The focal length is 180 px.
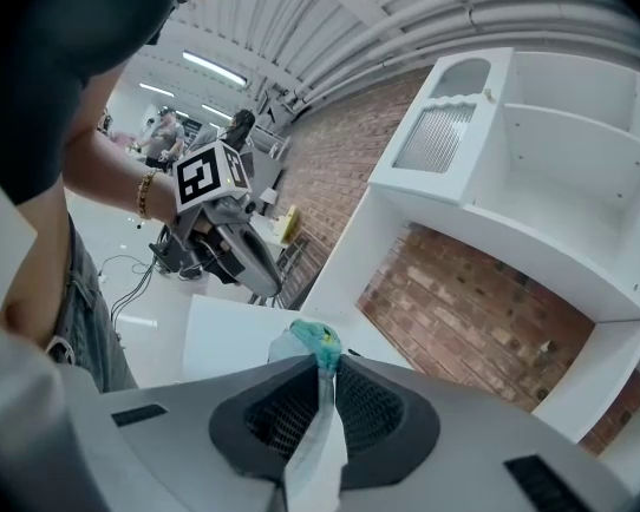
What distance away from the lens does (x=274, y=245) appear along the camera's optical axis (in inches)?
56.09

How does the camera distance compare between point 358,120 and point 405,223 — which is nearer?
point 405,223

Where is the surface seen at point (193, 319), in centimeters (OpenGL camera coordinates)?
(-32.2, -15.3, -38.1)

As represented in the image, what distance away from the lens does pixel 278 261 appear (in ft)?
4.241

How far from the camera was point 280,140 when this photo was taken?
283.9 centimetres

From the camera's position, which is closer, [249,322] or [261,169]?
[249,322]

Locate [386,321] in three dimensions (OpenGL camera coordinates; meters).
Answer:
(0.275, -0.269, -0.672)

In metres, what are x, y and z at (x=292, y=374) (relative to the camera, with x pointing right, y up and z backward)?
(-0.014, -0.056, -0.074)

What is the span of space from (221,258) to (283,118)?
4.212m

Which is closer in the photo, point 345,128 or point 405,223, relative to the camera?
point 405,223

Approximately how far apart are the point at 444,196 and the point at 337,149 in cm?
141.8

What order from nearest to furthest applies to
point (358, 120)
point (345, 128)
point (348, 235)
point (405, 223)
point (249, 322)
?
1. point (249, 322)
2. point (348, 235)
3. point (405, 223)
4. point (358, 120)
5. point (345, 128)

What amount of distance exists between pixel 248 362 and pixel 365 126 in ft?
5.318

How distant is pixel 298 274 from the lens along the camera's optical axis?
133.3 cm

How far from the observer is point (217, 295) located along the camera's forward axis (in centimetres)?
138.5

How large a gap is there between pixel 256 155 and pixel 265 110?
1.649m

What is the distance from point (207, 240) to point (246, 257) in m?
0.053

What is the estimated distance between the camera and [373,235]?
62.1 centimetres

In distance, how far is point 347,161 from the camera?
126.8 cm

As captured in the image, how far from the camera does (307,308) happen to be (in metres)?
0.637

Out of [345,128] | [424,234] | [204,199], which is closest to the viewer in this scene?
[204,199]

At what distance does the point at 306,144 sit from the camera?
2.189 metres

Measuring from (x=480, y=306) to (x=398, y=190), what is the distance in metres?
0.440
